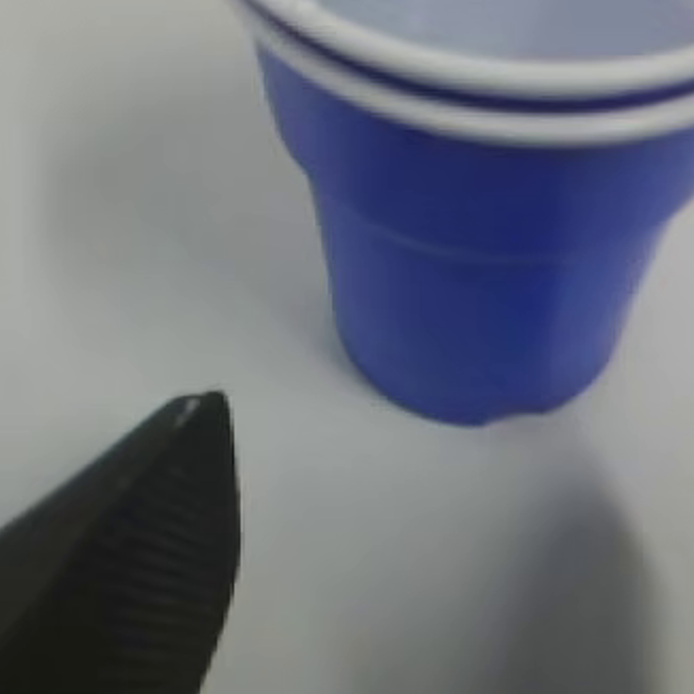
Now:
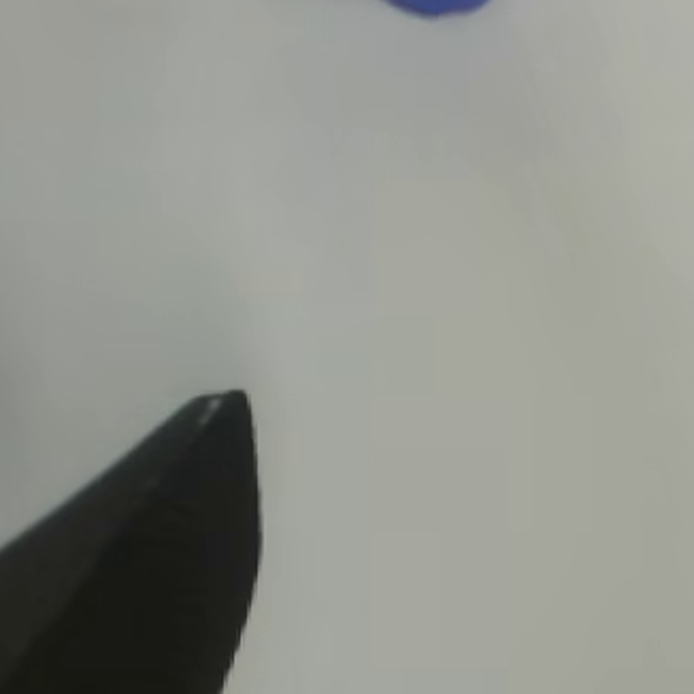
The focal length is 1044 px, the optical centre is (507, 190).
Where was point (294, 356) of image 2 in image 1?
out of view
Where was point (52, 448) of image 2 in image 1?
out of view
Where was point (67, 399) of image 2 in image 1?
out of view
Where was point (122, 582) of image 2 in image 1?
on the gripper
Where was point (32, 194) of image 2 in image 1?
out of view
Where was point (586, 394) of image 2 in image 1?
out of view
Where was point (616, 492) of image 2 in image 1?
out of view
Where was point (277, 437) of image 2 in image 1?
out of view
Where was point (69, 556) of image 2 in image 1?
on the gripper
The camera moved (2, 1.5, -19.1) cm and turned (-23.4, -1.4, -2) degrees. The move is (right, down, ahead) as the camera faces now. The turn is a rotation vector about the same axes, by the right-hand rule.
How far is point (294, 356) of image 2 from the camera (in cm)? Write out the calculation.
Match in image 1: out of view, so can't triangulate
Estimated depth ≈ 32.5 cm
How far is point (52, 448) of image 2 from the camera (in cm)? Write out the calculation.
Match in image 1: out of view, so can't triangulate
Estimated depth ≈ 31.3 cm
